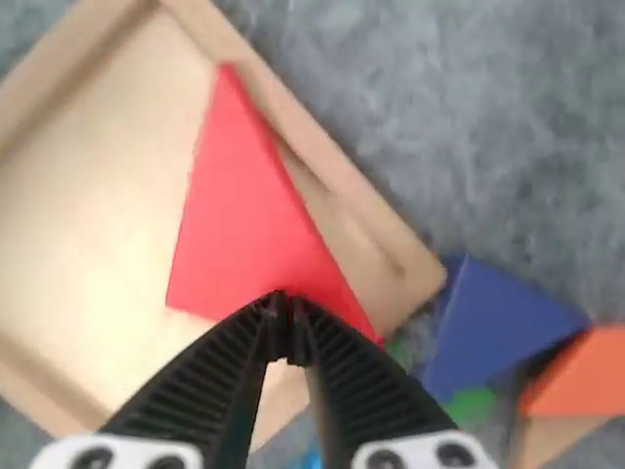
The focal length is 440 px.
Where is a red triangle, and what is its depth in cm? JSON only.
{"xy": [249, 225], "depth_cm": 12.5}
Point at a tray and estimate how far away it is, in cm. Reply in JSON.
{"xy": [333, 210], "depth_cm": 13.0}
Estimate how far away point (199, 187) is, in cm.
12.2
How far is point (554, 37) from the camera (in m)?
0.124
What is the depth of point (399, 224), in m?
0.125
